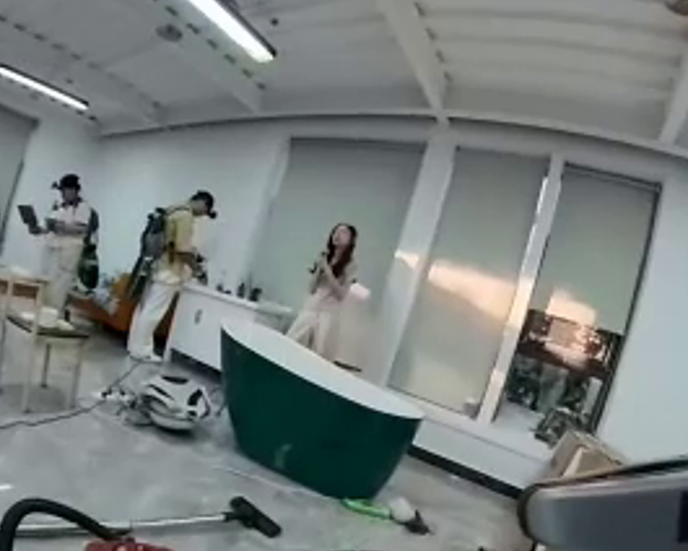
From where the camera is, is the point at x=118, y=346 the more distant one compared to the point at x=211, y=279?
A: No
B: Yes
A: No
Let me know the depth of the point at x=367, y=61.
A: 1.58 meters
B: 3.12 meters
B: 3.12 meters
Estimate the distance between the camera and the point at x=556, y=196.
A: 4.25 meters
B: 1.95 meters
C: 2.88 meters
C: 2.88 meters
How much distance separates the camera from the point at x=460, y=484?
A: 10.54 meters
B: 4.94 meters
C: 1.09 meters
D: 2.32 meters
D: 2.32 meters
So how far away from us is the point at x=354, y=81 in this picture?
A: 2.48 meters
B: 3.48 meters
B: 3.48 meters
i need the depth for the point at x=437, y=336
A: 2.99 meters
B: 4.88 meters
A: 2.99 meters
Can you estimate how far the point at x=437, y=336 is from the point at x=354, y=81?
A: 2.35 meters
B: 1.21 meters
A: 2.35 meters
